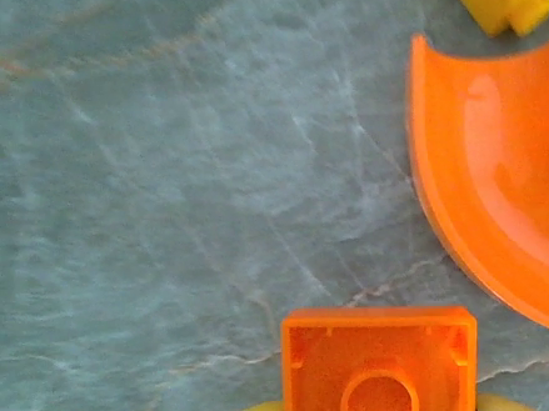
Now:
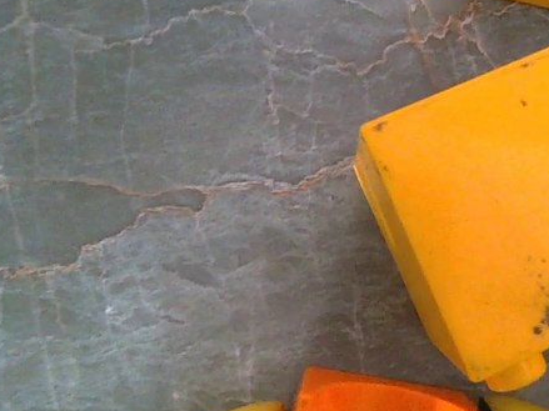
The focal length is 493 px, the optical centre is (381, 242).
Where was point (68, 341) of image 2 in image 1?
[204, 94]
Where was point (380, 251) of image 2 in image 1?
out of view
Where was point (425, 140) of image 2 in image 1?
out of view
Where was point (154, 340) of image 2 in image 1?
[270, 80]
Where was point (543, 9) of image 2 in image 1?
out of view
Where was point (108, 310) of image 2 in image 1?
[229, 64]
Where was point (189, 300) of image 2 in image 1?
[290, 43]
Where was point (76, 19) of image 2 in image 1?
out of view
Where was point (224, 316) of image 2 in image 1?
[320, 50]
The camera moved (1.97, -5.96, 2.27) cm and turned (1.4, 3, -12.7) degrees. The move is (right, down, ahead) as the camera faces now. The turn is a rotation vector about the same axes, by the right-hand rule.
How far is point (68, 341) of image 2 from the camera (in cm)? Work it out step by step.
Same point in image 1: (204, 94)
Lens distortion: small
Without the rotation = (204, 94) rotated by (-1.4, -3, 12.7) degrees = (212, 66)
Disparity in y = 66 − 341 = -275 px
Pixels from centre = 66 − 242 = -176 px
Depth = (focal length × move down − pixels from centre × move ahead) ÷ disparity = (493 × (-5.96) − (-176) × 2.27) ÷ (-275) = (-2938.28 − (-399.52)) ÷ (-275) = -2538.76 ÷ (-275) = 9.2 cm
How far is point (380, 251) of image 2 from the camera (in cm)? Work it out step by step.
Same point in image 1: out of view, so can't triangulate
Estimated depth ≈ 9.7 cm
